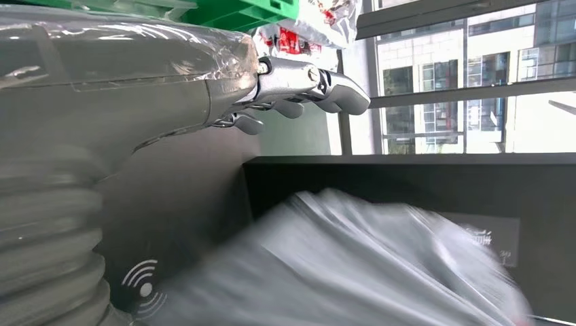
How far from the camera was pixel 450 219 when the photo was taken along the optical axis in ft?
0.856

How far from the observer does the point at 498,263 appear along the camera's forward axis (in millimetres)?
251

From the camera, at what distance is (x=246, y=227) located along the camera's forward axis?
0.385 metres
